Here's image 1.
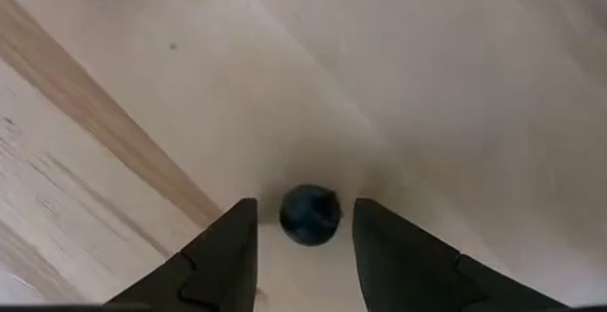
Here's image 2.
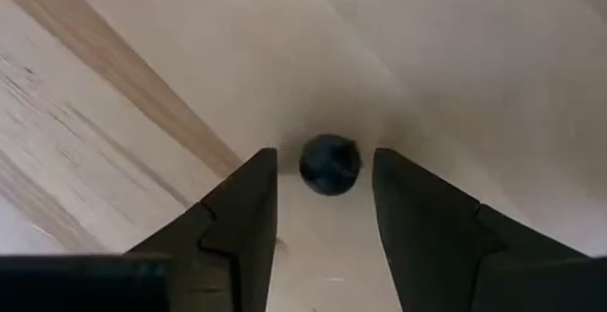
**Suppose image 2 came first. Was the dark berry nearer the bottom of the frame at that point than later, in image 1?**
no

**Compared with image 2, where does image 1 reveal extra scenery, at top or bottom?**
top

